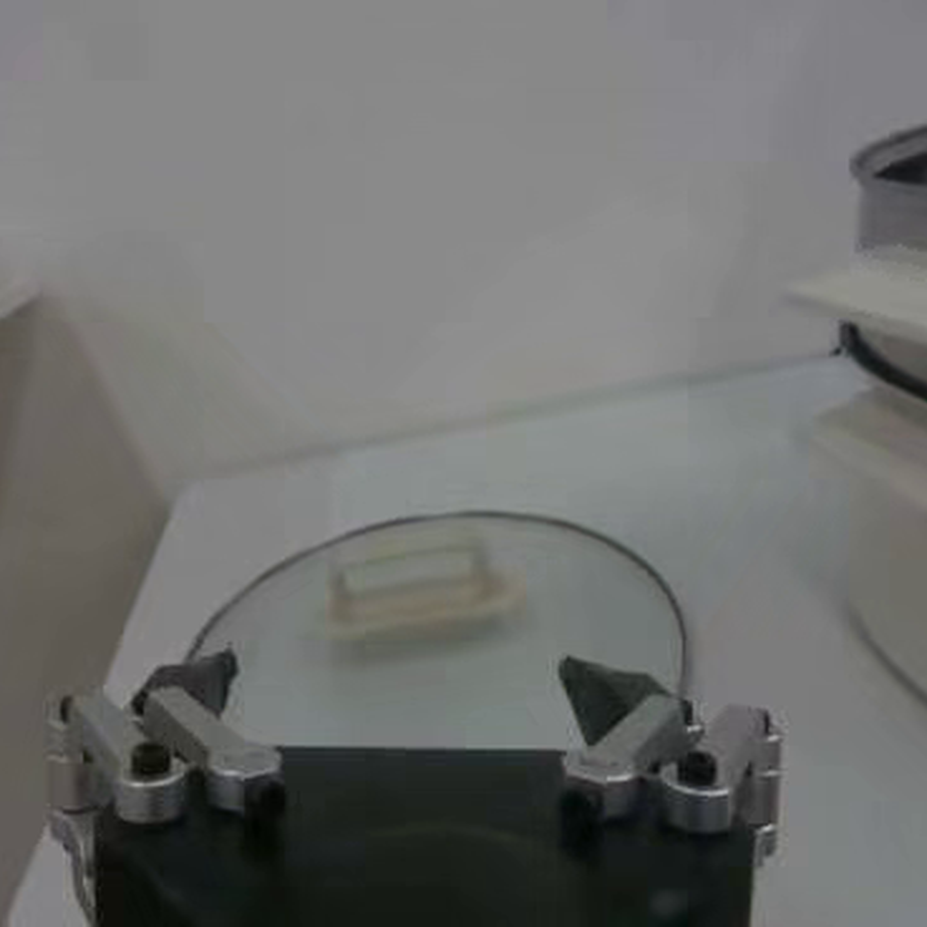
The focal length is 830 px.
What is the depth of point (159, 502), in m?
0.756
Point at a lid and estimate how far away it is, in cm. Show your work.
Position in the image: (401, 636)
Endpoints: (205, 631), (683, 631)
Apparent span = 683 - 205 = 478 px
Real span: about 28.1 cm
Depth = focal length * real span / apparent span = 830 * 28.1 / 478 = 48.8 cm
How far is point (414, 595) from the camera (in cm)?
44.5
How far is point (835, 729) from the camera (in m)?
0.361
